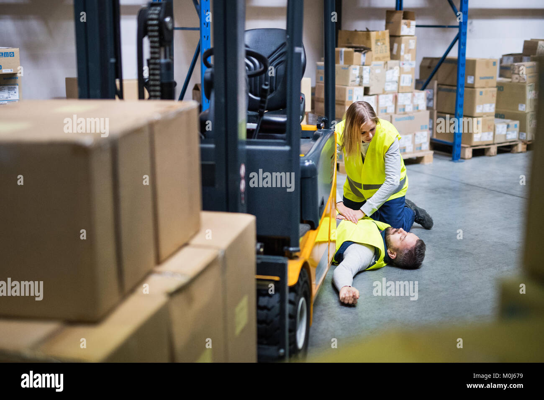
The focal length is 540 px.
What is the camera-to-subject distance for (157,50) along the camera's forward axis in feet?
7.34

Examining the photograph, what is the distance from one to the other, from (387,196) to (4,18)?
5.54 metres

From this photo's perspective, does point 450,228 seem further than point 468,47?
No

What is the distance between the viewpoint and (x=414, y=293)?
4102 millimetres

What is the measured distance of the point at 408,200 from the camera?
5750 millimetres

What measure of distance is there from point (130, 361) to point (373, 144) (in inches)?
147

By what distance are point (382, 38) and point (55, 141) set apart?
295 inches

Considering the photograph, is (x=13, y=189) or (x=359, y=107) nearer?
(x=13, y=189)

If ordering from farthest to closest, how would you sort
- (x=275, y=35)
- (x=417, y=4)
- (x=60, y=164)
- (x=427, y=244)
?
(x=417, y=4) > (x=427, y=244) > (x=275, y=35) > (x=60, y=164)

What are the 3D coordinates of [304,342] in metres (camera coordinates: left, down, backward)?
(-0.19, 0.81, -3.09)

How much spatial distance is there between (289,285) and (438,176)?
581cm

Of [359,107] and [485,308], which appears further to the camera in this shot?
[359,107]

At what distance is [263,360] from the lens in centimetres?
267

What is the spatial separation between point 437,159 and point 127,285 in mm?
8517

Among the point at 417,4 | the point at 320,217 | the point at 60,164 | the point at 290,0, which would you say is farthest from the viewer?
the point at 417,4

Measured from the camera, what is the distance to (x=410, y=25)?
8.55 metres

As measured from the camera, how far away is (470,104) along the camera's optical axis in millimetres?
8930

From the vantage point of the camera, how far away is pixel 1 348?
1250mm

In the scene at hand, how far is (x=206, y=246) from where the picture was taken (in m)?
1.78

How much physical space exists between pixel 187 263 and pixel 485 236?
14.5ft

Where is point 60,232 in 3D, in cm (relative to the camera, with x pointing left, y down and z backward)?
(51, 8, -131)

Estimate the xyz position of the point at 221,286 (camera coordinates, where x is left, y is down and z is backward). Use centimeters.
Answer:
(16, 28, -177)

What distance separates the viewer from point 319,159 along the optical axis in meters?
3.26
